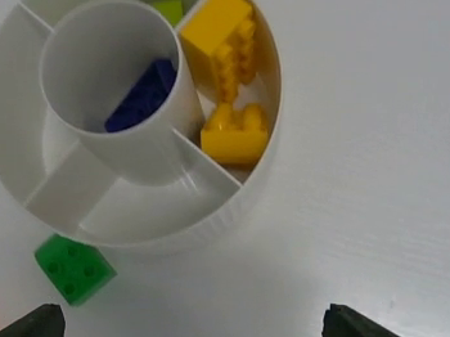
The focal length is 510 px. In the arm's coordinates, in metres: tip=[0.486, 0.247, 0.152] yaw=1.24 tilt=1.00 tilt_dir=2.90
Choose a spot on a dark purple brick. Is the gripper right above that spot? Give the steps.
Dark purple brick: pixel (142, 97)
Going straight down, the gripper lands at: (230, 314)
Offset right in the image ≈ -0.040 m
Offset up in the image ≈ 0.114 m
Image right, in the arm's axes = (cos(yaw), sin(yaw)) = (cos(1.24), sin(1.24)) = (0.325, 0.946)
Image up, in the arm's axes = (-sin(yaw), cos(yaw)) = (-0.946, 0.325)
Move = offset right × image right + offset up × image up = -0.040 × (0.325, 0.946) + 0.114 × (-0.946, 0.325) = (-0.121, -0.001) m
Target = tip + move = (0.486, 0.247) + (-0.121, -0.001) = (0.365, 0.246) m
Distance to move = √((-0.121)² + (-0.001)²) = 0.121 m
Lined up (within 0.02 m)? 0.121 ≥ 0.02, so no
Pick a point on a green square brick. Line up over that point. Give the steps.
Green square brick: pixel (76, 270)
Going straight down, the gripper lands at: (230, 314)
Offset right in the image ≈ -0.093 m
Offset up in the image ≈ 0.027 m
Image right, in the arm's axes = (cos(yaw), sin(yaw)) = (cos(1.24), sin(1.24)) = (0.325, 0.946)
Image up, in the arm's axes = (-sin(yaw), cos(yaw)) = (-0.946, 0.325)
Move = offset right × image right + offset up × image up = -0.093 × (0.325, 0.946) + 0.027 × (-0.946, 0.325) = (-0.056, -0.079) m
Target = tip + move = (0.486, 0.247) + (-0.056, -0.079) = (0.430, 0.168) m
Distance to move = √((-0.056)² + (-0.079)²) = 0.097 m
Lined up before the move (within 0.02 m)? 0.097 ≥ 0.02, so no
